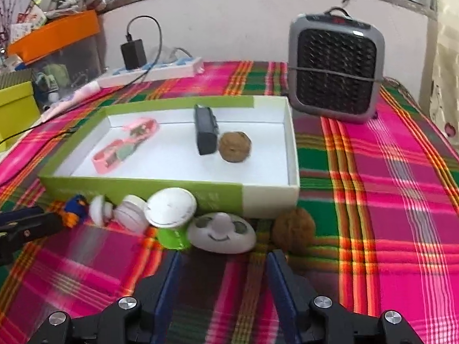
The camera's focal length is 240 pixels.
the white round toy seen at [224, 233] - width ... 2.5 centimeters
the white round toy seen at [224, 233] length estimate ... 4.4 centimeters
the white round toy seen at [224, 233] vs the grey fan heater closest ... The white round toy
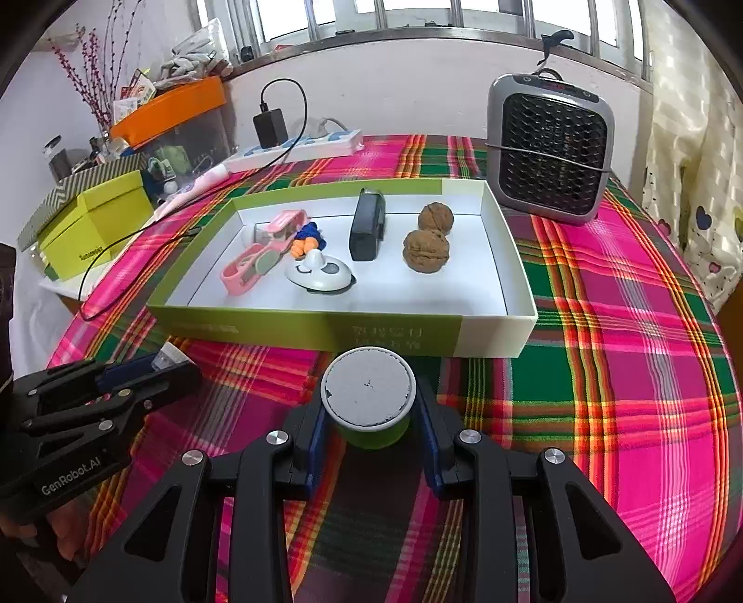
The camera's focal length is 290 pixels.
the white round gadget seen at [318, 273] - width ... 3.8 centimeters
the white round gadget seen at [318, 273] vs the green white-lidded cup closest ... The green white-lidded cup
